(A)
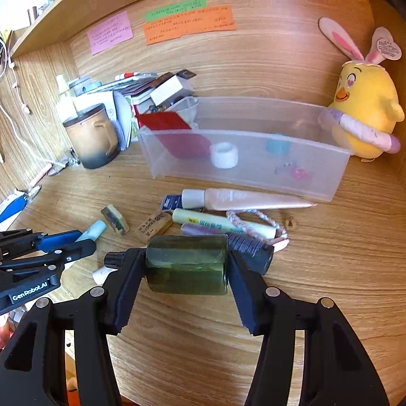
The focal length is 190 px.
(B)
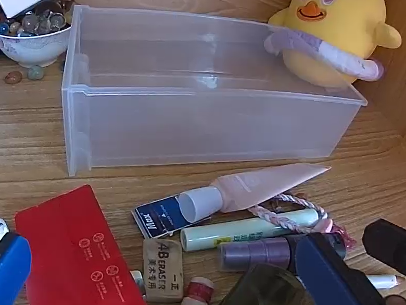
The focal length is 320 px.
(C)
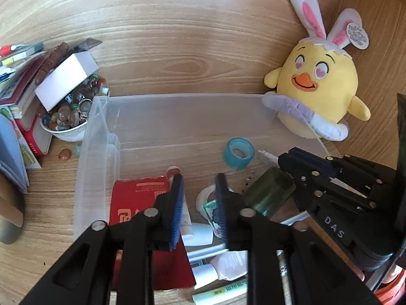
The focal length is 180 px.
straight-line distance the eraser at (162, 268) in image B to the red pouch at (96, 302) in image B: 0.06 m
